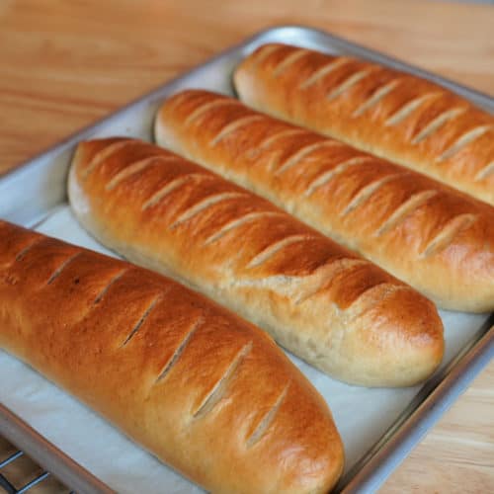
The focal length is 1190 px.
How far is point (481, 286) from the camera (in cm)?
74.6
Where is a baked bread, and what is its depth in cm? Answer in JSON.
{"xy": [255, 263], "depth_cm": 74.3}
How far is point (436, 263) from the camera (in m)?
0.755
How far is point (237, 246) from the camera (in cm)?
75.2
